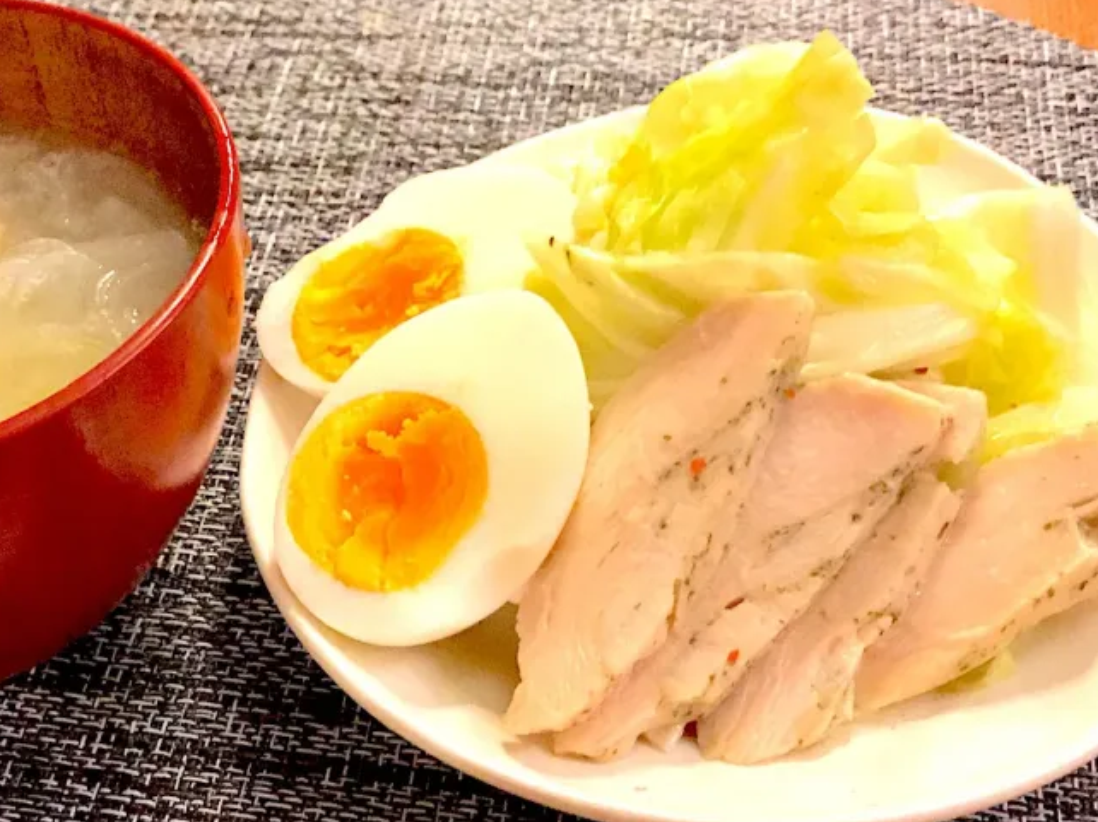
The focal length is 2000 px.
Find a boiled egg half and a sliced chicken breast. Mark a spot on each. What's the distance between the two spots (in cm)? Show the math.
Boiled egg half: pixel (435, 472), depth ≈ 29.5 cm
Sliced chicken breast: pixel (655, 504), depth ≈ 27.7 cm
Gap across the image ≈ 3.0 cm
Depth gap = 29.5 − 27.7 = 1.8 cm
Distance = √(gap across the image² + depth gap²) = √(3.0² + 1.8²) = 3.5 cm
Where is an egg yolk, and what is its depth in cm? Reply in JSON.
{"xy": [387, 489], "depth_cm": 29.6}
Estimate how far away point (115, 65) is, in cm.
28.7
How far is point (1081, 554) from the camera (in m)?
0.269
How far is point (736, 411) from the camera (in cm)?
27.8
